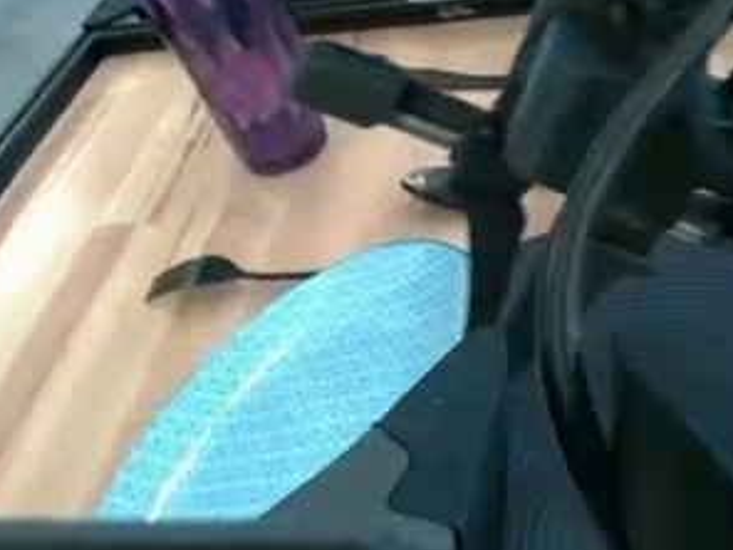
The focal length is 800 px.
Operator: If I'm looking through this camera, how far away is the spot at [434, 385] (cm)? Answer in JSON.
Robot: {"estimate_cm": 8.5}
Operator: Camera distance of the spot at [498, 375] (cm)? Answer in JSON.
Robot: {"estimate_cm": 8.7}
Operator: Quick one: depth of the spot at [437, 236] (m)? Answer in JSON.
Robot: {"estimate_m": 0.466}
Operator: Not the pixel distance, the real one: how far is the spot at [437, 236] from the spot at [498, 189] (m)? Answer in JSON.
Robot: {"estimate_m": 0.219}
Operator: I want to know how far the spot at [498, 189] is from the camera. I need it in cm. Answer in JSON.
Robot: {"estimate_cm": 24.7}
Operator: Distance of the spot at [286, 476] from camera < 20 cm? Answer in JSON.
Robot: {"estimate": false}
